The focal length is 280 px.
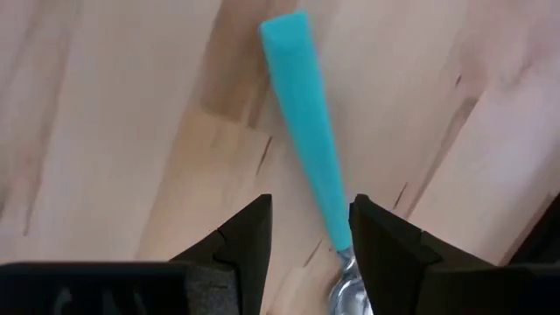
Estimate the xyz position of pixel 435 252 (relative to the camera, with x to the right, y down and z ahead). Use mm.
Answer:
(35, 21, 64)

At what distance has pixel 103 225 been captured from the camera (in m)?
0.141

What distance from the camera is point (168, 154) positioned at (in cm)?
13.7

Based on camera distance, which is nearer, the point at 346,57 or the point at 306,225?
the point at 346,57

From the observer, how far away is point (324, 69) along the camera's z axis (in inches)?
5.43

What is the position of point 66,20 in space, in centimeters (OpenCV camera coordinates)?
(-8.4, -5.5, 11.1)

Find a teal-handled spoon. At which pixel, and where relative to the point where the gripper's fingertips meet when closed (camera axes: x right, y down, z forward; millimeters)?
[304,122], offset (0, -34, 14)

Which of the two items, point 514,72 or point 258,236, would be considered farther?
point 514,72

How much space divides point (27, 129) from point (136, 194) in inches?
2.05

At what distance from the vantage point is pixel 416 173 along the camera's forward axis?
6.68 inches

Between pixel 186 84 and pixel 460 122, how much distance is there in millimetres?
153

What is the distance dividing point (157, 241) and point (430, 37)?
0.178m

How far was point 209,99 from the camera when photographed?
0.132 meters

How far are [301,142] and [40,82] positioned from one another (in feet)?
0.368

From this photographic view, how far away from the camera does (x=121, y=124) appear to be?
128 millimetres

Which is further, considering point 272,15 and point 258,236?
point 272,15

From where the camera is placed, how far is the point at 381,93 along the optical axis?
148 millimetres

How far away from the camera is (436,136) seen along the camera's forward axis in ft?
0.537
